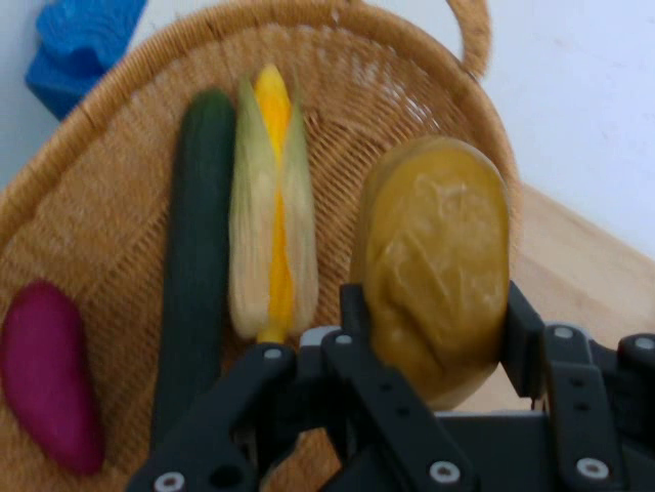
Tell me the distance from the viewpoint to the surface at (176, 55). 398 millimeters
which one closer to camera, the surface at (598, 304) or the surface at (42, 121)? the surface at (598, 304)
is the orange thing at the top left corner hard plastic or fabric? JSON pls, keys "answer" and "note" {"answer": null, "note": "the thing at the top left corner is blue, not orange, and its material isn't certain from this view"}
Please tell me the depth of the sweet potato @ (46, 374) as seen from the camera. 359 millimeters
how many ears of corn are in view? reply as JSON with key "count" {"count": 1}
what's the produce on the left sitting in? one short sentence It's sitting in a round woven wicker basket.
